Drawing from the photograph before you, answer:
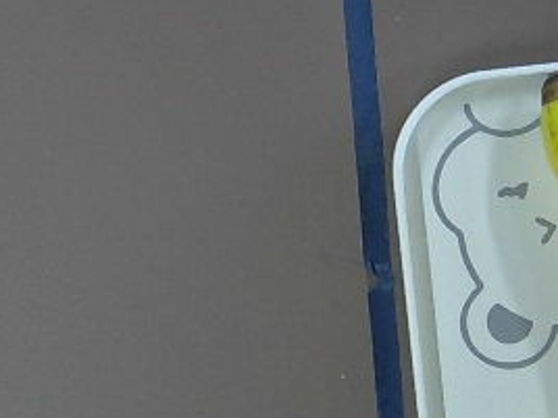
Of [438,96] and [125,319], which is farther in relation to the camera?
[125,319]

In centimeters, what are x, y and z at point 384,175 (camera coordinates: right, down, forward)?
(3.8, -1.2, 35.6)

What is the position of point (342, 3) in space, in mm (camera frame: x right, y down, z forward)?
(23, -74, 348)

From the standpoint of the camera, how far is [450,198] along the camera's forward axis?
356mm

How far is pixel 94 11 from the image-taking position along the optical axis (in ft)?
1.138

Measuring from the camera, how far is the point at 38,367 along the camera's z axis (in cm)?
36.4

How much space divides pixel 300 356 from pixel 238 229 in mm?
53

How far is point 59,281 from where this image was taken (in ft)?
1.180

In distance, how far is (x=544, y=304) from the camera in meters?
0.362

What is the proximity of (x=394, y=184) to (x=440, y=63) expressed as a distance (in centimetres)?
4.8

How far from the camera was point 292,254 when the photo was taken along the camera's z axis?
359 mm

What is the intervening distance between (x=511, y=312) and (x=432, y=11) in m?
0.114

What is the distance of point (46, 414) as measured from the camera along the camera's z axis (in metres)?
0.366

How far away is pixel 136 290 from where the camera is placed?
36.1 cm

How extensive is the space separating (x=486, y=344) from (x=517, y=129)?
7.9 centimetres

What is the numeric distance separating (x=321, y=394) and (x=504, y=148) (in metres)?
0.113

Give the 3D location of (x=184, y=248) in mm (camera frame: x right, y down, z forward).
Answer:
(-35, 15, 359)

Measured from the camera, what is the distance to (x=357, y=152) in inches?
13.97

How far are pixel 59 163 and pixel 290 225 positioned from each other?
8.8 cm

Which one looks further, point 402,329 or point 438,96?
point 402,329
